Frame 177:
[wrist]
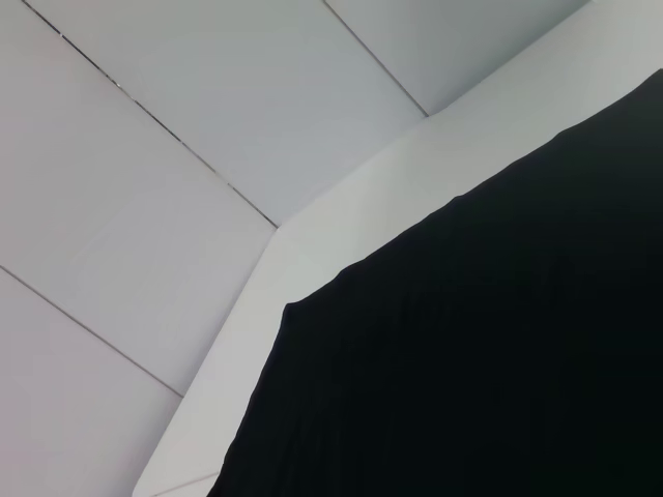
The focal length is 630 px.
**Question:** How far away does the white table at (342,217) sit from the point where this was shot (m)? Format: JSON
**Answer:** {"estimate_m": 0.958}

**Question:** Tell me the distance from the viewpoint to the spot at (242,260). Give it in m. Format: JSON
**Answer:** {"estimate_m": 1.131}

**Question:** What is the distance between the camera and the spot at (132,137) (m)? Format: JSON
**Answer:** {"estimate_m": 1.047}

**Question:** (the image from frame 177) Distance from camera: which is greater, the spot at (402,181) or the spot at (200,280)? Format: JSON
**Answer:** {"estimate": "spot at (200,280)"}

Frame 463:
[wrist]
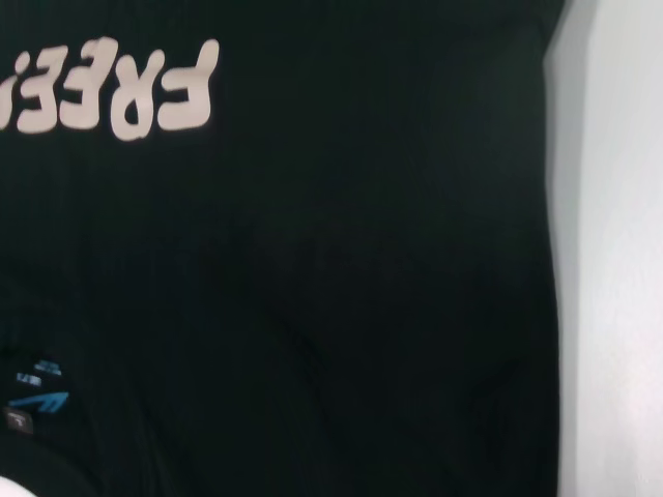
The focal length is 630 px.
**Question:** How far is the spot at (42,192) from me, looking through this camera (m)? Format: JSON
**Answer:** {"estimate_m": 0.357}

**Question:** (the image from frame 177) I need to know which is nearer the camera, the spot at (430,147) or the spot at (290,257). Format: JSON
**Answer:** {"estimate": "spot at (430,147)"}

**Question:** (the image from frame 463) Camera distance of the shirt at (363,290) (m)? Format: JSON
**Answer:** {"estimate_m": 0.250}

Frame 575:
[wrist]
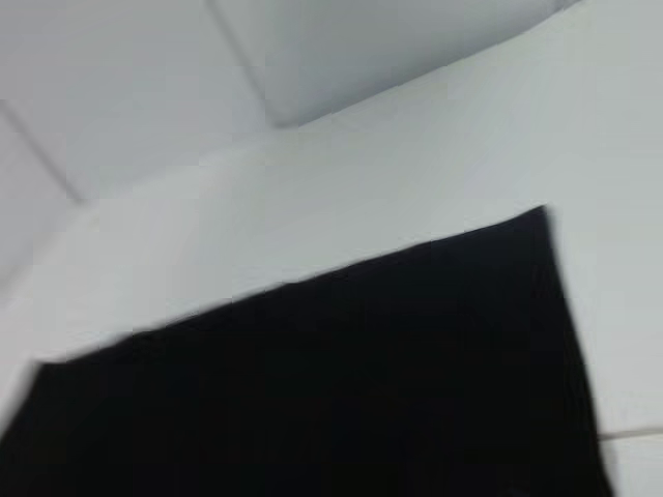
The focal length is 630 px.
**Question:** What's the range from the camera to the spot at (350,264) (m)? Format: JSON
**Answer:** {"estimate_m": 0.554}

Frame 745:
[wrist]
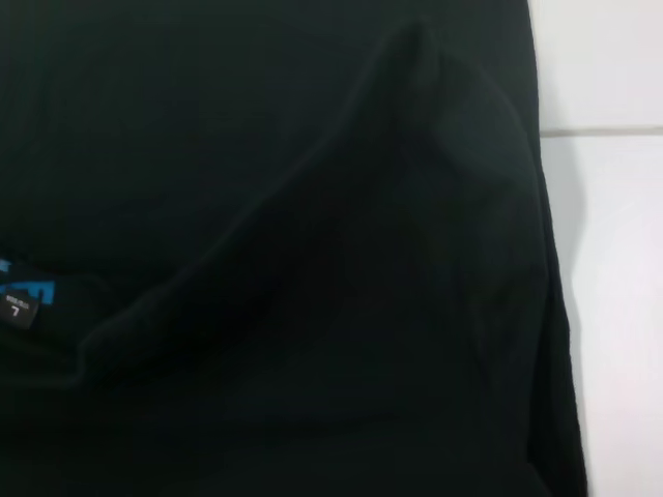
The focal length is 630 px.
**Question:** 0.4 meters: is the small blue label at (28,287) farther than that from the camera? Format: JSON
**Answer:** {"estimate": false}

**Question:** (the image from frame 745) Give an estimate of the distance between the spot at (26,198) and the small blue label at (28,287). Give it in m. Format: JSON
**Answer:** {"estimate_m": 0.057}

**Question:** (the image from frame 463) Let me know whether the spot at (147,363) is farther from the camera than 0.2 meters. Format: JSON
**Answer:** {"estimate": true}

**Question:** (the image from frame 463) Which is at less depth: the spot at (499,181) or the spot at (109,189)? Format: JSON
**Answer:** {"estimate": "spot at (499,181)"}

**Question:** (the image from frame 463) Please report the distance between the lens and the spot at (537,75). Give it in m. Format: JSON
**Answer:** {"estimate_m": 0.234}

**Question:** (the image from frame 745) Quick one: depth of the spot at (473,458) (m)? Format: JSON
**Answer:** {"estimate_m": 0.209}

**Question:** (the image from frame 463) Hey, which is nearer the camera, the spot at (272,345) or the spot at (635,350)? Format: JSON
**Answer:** {"estimate": "spot at (635,350)"}

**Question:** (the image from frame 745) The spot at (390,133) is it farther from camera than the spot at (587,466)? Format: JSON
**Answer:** {"estimate": true}

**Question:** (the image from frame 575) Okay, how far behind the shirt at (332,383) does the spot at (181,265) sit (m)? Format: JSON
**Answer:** {"estimate_m": 0.281}

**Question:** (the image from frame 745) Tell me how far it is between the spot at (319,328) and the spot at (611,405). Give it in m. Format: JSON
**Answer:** {"estimate_m": 0.107}

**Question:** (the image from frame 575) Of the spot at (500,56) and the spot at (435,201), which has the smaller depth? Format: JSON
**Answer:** {"estimate": "spot at (435,201)"}

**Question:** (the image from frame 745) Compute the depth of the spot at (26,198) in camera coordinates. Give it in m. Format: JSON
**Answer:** {"estimate_m": 0.322}

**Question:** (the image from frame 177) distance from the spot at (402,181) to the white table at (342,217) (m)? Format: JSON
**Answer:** {"estimate_m": 0.131}

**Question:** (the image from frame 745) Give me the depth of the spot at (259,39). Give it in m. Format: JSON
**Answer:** {"estimate_m": 0.357}

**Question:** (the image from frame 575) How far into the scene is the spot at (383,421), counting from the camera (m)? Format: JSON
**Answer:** {"estimate_m": 0.384}

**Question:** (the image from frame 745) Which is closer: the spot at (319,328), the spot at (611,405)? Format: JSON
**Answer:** {"estimate": "spot at (611,405)"}

